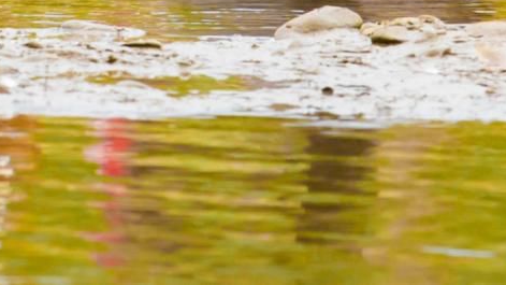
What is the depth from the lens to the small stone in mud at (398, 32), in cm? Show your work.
Edge pixels: (361, 33), (446, 25)
Physical size across the view ≈ 24.4 cm
Apparent size = sqrt((446 - 361)^2 + (33 - 25)^2) = 85 px
Focal length ≈ 5230 px
Depth = focal length * physical size / apparent size = 5230 * 24.4 / 85 = 1501.3 cm
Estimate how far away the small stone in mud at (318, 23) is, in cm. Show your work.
Edge pixels: (275, 30), (362, 19)
Physical size across the view ≈ 25.8 cm
Apparent size = sqrt((362 - 275)^2 + (30 - 19)^2) = 88 px
Depth = focal length * physical size / apparent size = 5230 * 25.8 / 88 = 1533.3 cm
